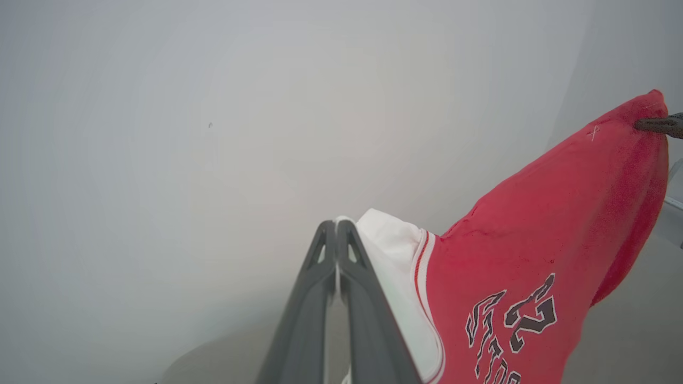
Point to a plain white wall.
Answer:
[213, 133]

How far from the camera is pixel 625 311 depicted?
449mm

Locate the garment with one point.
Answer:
(533, 251)
